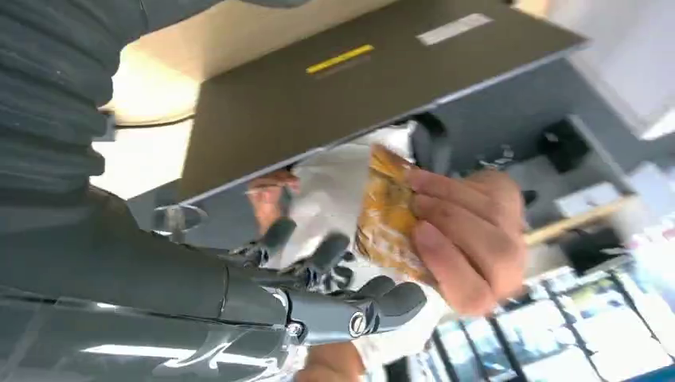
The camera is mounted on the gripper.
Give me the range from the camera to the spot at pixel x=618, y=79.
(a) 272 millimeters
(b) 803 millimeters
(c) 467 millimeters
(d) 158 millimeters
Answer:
(c)
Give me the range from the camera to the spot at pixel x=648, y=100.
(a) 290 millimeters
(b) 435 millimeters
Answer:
(b)
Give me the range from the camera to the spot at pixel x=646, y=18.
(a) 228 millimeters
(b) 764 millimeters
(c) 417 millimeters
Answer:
(c)
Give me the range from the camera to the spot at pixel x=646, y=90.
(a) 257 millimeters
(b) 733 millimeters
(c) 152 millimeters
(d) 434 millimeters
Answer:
(d)
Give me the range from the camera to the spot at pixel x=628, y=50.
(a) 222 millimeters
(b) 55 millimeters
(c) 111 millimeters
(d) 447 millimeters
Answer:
(d)
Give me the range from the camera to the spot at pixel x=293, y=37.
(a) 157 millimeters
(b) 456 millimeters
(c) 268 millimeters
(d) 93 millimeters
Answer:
(b)
